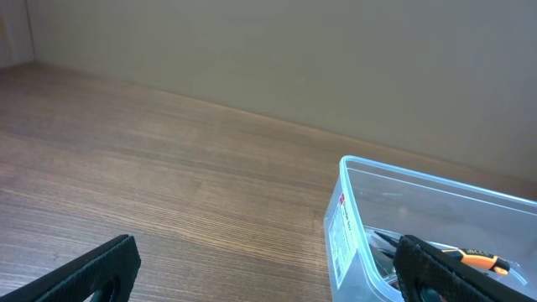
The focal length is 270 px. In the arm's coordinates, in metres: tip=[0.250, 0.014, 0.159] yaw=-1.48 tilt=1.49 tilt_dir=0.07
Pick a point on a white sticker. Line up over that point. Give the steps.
White sticker: pixel (344, 226)
Going straight down, the gripper lands: below the picture
Error right in the picture ≈ 0.098 m
Error up in the picture ≈ 0.123 m
Picture right, in the arm's axes = (cos(yaw), sin(yaw)) = (cos(-1.48), sin(-1.48)) = (0.091, -0.996)
Picture up, in the arm's axes = (-sin(yaw), cos(yaw)) = (0.996, 0.091)
Move = error right * picture right + error up * picture up = 0.098 * (0.091, -0.996) + 0.123 * (0.996, 0.091) = (0.131, -0.086) m
Target = tip + move = (0.250, 0.014) + (0.131, -0.086) = (0.381, -0.072) m
Distance to move = sqrt(0.131^2 + (-0.086)^2) = 0.157 m
Already lined up (within 0.02 m)? 0.157 >= 0.02, so no
